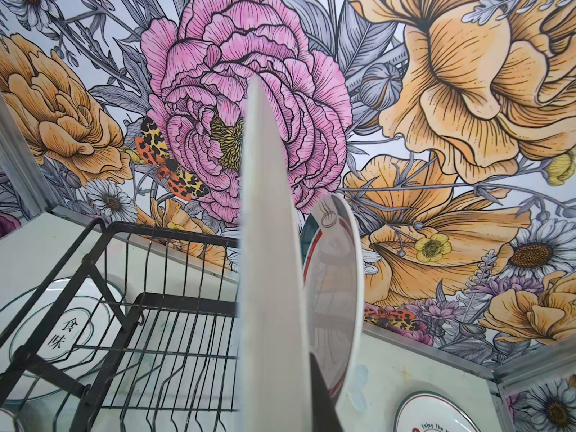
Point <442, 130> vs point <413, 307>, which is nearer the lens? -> Point <442, 130>.
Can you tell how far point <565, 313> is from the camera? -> 42.3 cm.
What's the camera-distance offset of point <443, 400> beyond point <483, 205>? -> 9.8 cm.
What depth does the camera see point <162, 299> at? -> 44.9 cm.
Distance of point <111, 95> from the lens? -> 42.3 cm.
